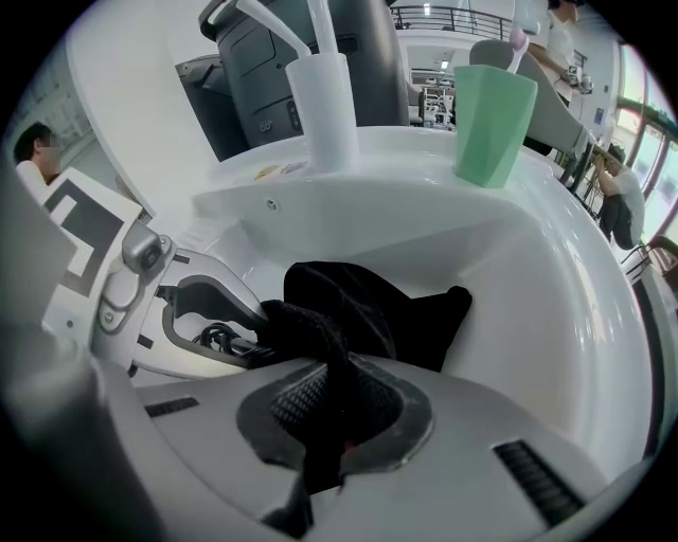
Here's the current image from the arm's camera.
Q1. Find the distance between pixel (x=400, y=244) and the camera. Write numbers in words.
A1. Sixteen centimetres

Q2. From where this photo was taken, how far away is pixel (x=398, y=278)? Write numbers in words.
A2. Twenty centimetres

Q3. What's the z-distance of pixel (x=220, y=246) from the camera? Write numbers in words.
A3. Twenty-four centimetres

